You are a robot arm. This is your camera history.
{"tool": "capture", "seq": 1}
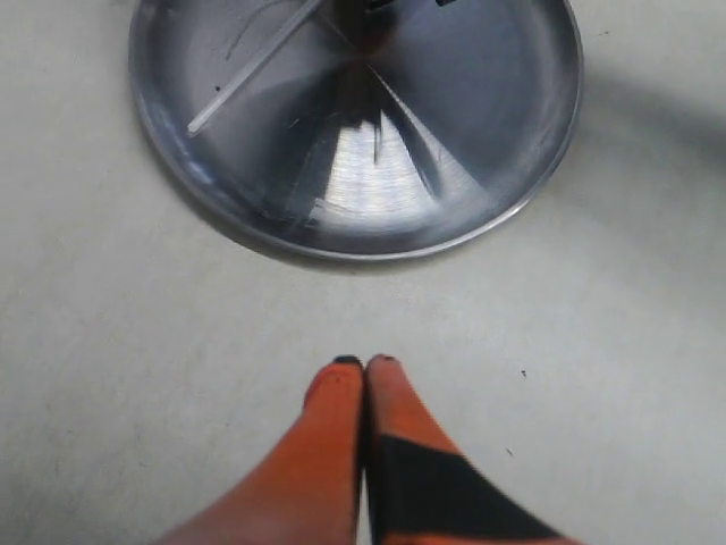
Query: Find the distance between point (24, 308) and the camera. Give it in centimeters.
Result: 28.0 cm.
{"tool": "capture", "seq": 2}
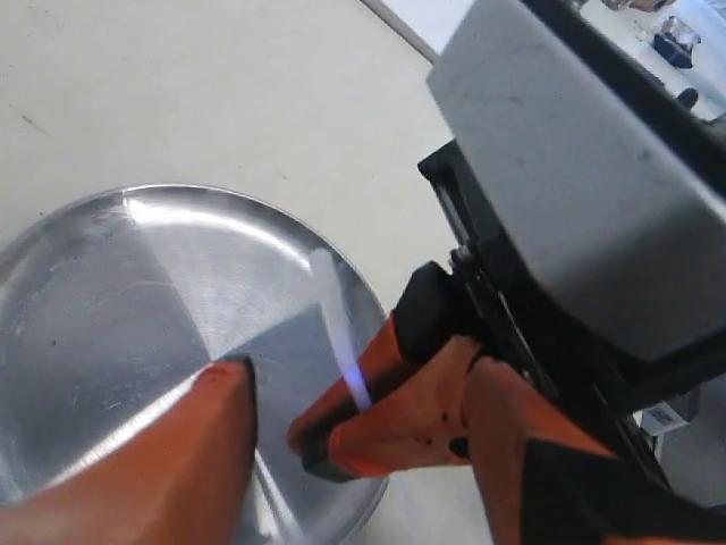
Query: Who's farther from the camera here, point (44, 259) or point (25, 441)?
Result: Point (44, 259).
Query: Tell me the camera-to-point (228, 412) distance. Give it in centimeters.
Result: 9.6 cm.
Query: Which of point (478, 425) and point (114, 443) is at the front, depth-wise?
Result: Point (478, 425).
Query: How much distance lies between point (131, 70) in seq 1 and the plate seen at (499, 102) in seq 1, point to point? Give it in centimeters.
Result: 21.1 cm.
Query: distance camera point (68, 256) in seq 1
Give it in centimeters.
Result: 28.9 cm.
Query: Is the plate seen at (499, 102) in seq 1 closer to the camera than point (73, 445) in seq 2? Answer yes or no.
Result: No.
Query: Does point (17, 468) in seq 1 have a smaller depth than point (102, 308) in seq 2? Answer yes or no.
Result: Yes.
